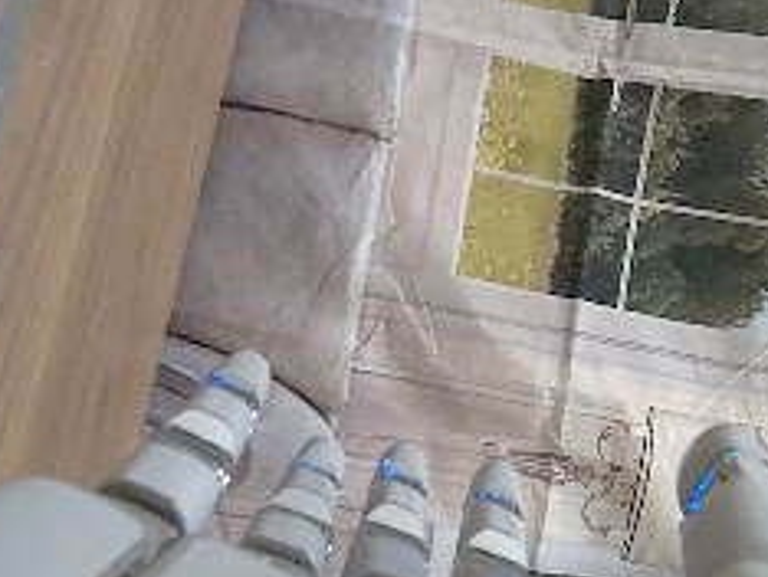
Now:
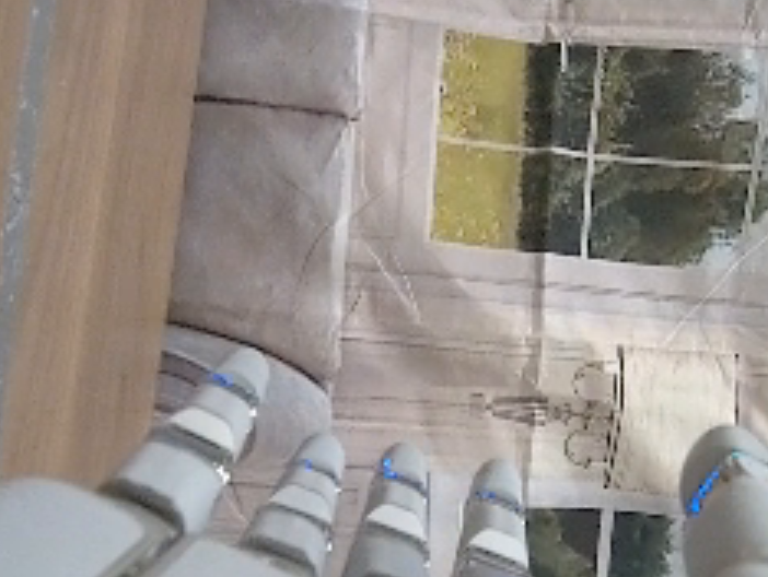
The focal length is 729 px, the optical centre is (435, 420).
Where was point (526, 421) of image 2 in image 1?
[543, 478]
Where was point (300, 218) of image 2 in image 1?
[320, 238]
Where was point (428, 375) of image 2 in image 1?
[441, 418]
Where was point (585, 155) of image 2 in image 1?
[631, 200]
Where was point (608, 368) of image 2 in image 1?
[637, 431]
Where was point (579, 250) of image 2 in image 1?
[615, 301]
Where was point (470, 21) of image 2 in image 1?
[520, 48]
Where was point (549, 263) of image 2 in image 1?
[583, 312]
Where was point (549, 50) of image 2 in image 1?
[601, 86]
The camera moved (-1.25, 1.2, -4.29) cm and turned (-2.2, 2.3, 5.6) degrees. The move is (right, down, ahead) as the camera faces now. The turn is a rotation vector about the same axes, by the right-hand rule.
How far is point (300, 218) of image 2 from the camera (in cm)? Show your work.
Match in image 1: (320, 238)
Lens distortion: small, but non-square pixels can throw off triangulation
Depth by eye: about 56.0 cm
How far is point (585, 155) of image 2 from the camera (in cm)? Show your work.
Match in image 1: (631, 200)
Lens distortion: small, but non-square pixels can throw off triangulation
Depth by eye: about 58.3 cm
